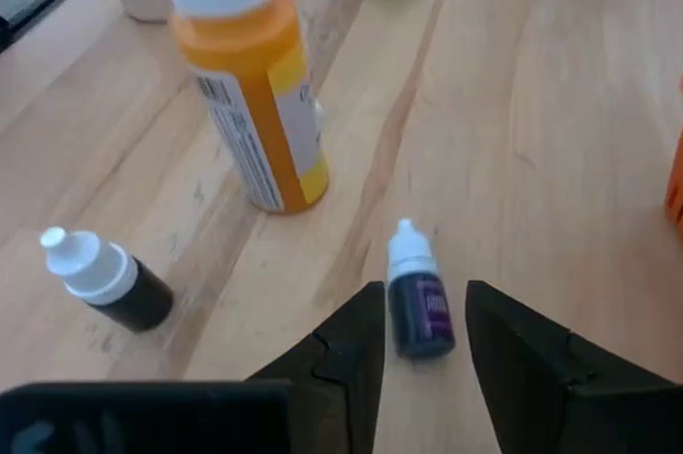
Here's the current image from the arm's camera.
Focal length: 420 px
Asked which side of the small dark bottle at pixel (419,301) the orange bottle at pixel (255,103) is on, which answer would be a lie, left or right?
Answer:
right
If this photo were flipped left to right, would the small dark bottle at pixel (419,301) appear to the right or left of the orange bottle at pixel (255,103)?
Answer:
left
